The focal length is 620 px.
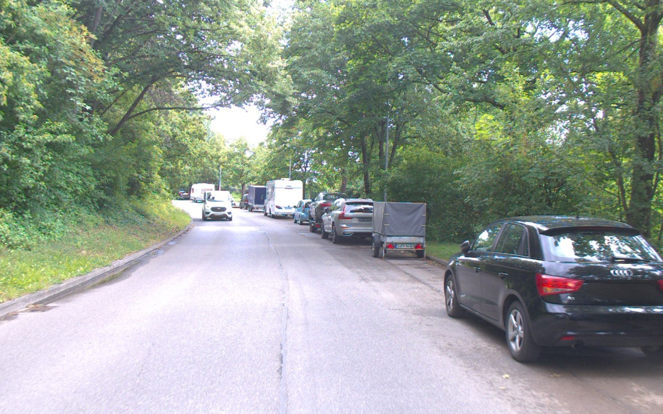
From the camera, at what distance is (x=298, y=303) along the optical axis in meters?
9.67

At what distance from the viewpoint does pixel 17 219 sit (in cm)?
1317

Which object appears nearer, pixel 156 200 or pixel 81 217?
pixel 81 217

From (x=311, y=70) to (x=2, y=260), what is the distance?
18.0 metres

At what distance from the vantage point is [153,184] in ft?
99.5

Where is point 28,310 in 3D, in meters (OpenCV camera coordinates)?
(-4.29, 1.39, 8.78)

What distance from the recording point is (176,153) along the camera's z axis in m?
43.8

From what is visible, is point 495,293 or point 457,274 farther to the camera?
point 457,274

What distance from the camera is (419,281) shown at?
41.4 ft

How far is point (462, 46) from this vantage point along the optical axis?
10.4 m

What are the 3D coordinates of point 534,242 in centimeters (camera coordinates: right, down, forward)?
(215, 36, 657)

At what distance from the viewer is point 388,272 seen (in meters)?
14.2

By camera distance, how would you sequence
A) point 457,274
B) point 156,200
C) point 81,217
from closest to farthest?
point 457,274
point 81,217
point 156,200

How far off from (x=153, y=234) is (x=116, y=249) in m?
6.72

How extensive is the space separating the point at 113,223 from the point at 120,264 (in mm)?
7165

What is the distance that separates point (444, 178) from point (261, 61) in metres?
7.65

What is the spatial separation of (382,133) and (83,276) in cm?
1932

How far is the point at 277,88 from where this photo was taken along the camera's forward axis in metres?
21.7

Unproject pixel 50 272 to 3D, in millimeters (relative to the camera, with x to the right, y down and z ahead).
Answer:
(-4909, 1084, 10819)

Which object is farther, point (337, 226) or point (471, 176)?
point (337, 226)

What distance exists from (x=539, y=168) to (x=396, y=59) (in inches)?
225

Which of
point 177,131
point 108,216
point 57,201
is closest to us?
point 57,201

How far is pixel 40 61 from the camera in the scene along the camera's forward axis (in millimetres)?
11337
